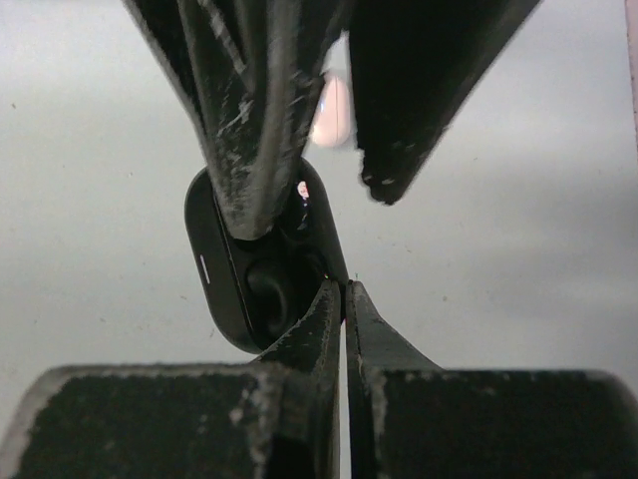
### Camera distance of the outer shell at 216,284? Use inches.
The outer shell at 216,284 sits about 5.7 inches away.

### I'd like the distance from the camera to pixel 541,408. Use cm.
Pixel 541,408 sits about 3.2 centimetres away.

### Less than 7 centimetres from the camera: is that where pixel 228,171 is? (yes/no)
No.

